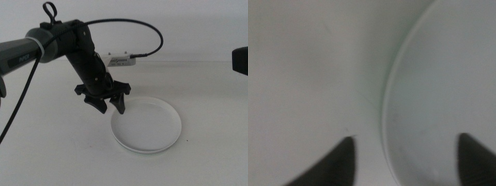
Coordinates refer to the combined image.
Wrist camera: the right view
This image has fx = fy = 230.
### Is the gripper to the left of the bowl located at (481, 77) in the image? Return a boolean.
true

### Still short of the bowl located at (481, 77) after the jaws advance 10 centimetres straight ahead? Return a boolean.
false

